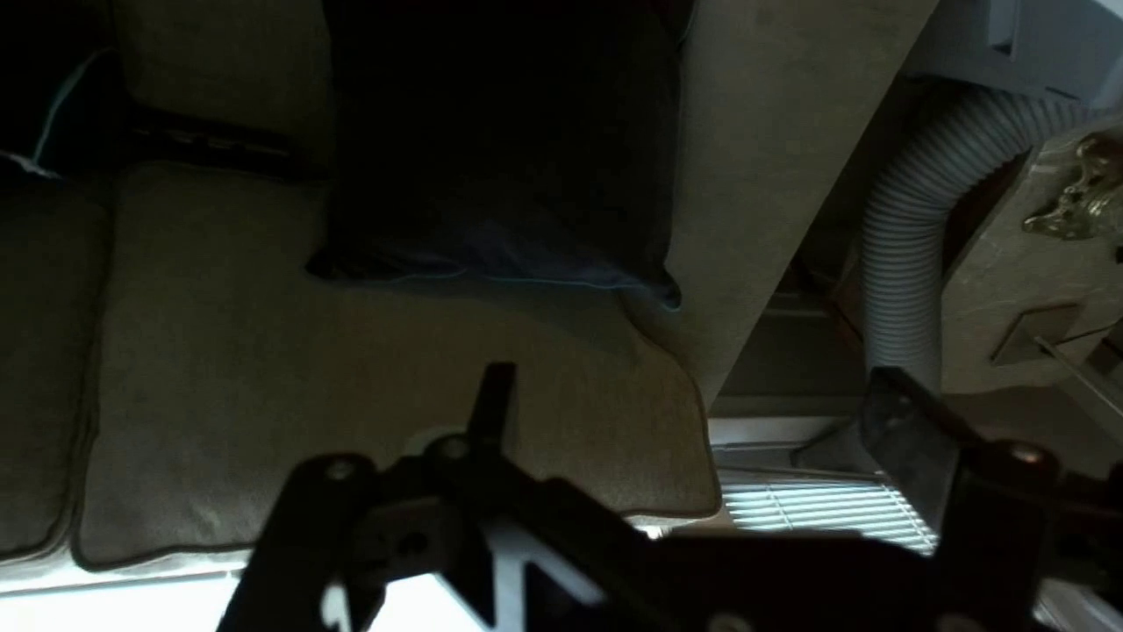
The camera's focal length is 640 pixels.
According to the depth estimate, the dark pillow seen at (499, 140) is 66.2 cm from the camera.
